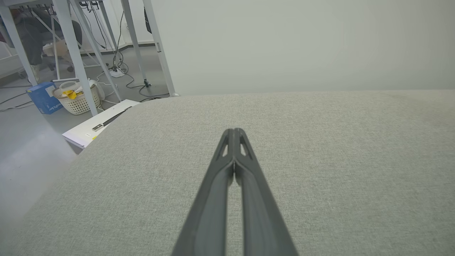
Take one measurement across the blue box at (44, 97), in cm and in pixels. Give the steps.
Real size ≈ 20.9 cm
Endpoints: (38, 84), (52, 112)
Size in pixels = √((52 − 38)² + (112 − 84)²) = 31 px
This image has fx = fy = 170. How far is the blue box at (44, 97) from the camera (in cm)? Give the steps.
Distance from the camera = focal length × real size ÷ size in pixels = 170 × 20.9 ÷ 31 = 114.6 cm
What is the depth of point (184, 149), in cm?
28.3
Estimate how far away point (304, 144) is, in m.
0.267
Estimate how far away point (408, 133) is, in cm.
26.2
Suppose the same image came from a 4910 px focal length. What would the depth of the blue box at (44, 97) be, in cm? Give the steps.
Distance from the camera = focal length × real size ÷ size in pixels = 4910 × 20.9 ÷ 31 = 3310.3 cm
